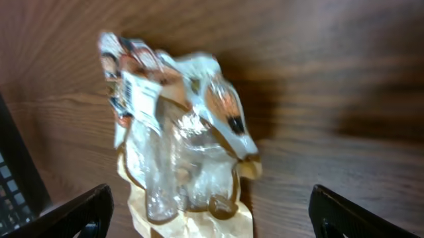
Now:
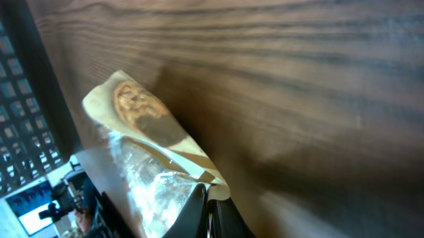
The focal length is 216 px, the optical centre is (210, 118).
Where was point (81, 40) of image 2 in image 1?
[54, 117]
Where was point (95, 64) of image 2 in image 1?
[66, 130]
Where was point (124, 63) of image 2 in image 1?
[85, 128]
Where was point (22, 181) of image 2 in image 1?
out of view
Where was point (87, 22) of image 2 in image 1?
[60, 107]
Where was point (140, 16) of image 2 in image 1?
[91, 106]
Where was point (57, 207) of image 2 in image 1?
out of view
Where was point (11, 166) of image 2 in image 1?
out of view
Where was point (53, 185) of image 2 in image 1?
out of view
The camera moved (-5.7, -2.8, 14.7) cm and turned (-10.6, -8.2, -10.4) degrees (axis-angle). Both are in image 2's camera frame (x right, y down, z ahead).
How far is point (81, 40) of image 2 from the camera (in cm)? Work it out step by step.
In image 1: (54, 117)
Lens distortion: small
Without the rotation = (54, 117) rotated by (10.6, 8.2, 10.4) degrees = (99, 54)
Disparity in x = 99 - 81 = 18 px
Pixels from centre = 99 - 210 = -111 px
Depth = (focal length × move right - pixels from centre × move ahead) / disparity = (216 × (-5.7) - (-111) × 14.7) / 18 = (-1231.2 - (-1631.7)) / 18 = 400.5 / 18 = 22.2 cm
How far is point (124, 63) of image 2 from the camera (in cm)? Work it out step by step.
In image 1: (85, 128)
Lens distortion: small
Without the rotation = (85, 128) rotated by (10.6, 8.2, 10.4) degrees = (125, 70)
Disparity in y = 70 - 63 = 7 px, too small to triangulate
Estimated depth ≈ 15.9 cm
